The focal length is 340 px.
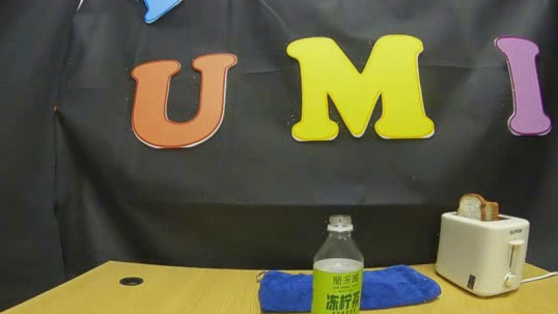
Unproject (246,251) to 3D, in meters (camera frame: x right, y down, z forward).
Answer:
(-0.074, 0.251, 0.745)

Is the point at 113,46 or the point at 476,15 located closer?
the point at 476,15

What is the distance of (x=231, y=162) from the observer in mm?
771

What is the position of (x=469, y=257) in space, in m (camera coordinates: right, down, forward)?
(0.362, 0.198, 0.520)

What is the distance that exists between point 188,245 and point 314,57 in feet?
1.995

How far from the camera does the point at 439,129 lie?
725 mm

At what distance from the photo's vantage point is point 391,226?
2.350 ft

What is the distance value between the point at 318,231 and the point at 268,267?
6.12 inches

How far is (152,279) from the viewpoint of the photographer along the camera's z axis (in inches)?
24.47

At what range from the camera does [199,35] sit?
85.1cm

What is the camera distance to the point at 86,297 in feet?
1.527

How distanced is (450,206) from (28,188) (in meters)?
1.071

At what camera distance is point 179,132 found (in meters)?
0.801

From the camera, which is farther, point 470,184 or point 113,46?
point 113,46

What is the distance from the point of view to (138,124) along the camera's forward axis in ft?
2.670

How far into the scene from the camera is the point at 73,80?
850 millimetres

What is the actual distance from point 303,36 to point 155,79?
0.412m

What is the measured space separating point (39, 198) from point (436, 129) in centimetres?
103.6

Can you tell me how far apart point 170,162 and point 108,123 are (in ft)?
0.767

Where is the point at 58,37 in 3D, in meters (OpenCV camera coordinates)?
(-0.682, -0.462, 0.828)
